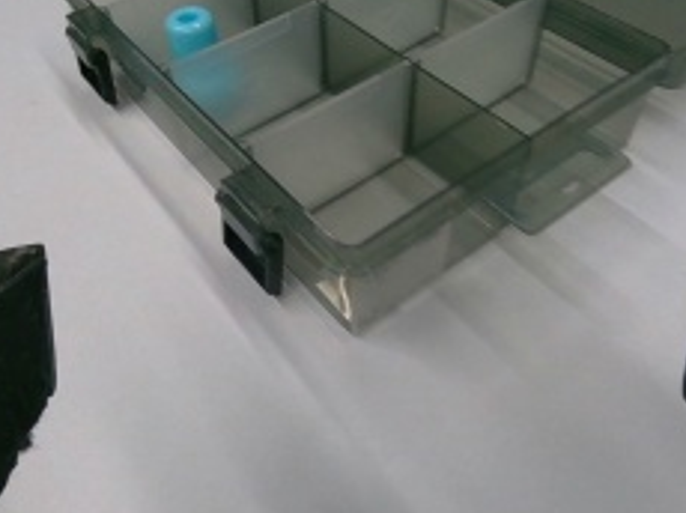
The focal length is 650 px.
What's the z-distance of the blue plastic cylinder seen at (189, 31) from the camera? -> 0.23 m
